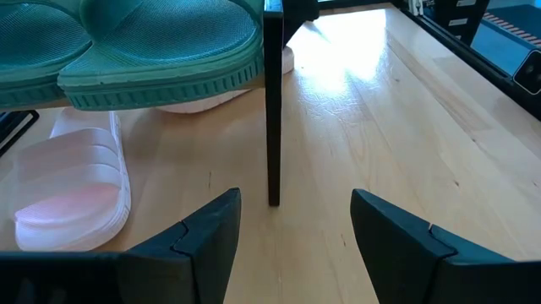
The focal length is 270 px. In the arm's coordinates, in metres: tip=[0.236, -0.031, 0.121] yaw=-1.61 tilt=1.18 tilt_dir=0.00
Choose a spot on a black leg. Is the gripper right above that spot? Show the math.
Black leg: pixel (272, 110)
Going straight down, the gripper lands: below the image
Error right in the image ≈ -0.012 m
Error up in the image ≈ 0.096 m
Image right, in the arm's axes = (cos(yaw), sin(yaw)) = (cos(-1.61), sin(-1.61)) = (-0.039, -0.999)
Image up, in the arm's axes = (-sin(yaw), cos(yaw)) = (0.999, -0.039)
Move = error right * image right + error up * image up = -0.012 * (-0.039, -0.999) + 0.096 * (0.999, -0.039) = (0.096, 0.008) m
Target = tip + move = (0.236, -0.031) + (0.096, 0.008) = (0.332, -0.023) m
Distance to move = sqrt(0.096^2 + 0.008^2) = 0.096 m
Lined up (within 0.02 m)? 0.096 >= 0.02, so no
